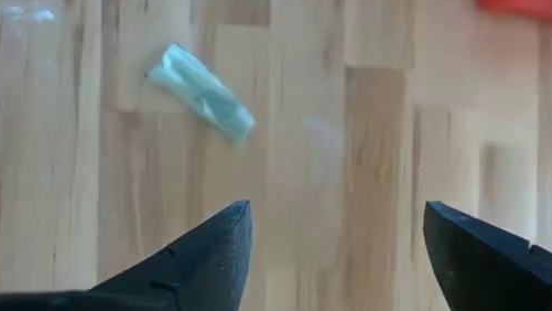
(1) Let me know the depth of pixel column 290, row 150.
Solution: 20.3 centimetres.
(2) I'd like the distance from the camera to pixel column 231, row 236.
Solution: 8.7 centimetres.
(3) Say the depth of pixel column 489, row 234.
Solution: 7.7 centimetres.
(4) Okay, pixel column 466, row 243 versus pixel column 538, row 204: which one's closer to the camera?
Solution: Pixel column 466, row 243.
